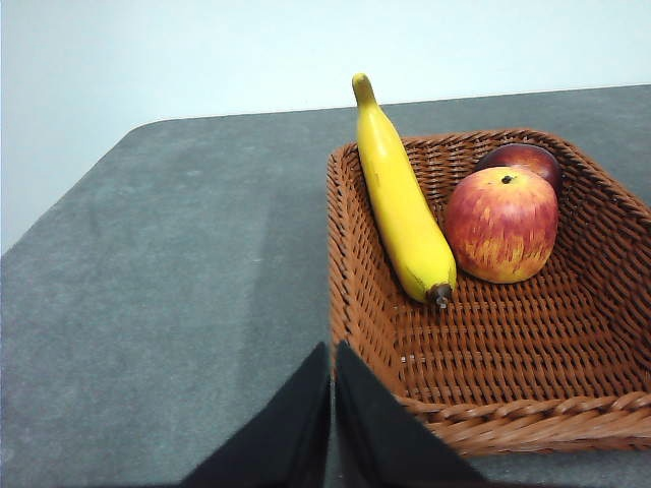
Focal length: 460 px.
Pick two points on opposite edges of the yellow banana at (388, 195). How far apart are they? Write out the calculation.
True span ≈ 3.7 cm
Endpoints: (371, 204), (417, 183)
Apparent span = √((417 - 371)² + (204 - 183)²) = 51 px
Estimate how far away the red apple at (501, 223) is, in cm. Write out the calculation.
True span ≈ 7.5 cm
Endpoints: (501, 167), (501, 283)
Apparent span = 283 - 167 = 116 px
Distance = focal length · true span / apparent span = 460 · 7.5 / 116 = 29.7 cm
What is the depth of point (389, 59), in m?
0.67
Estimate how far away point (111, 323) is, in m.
0.31
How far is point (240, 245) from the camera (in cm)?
38.6
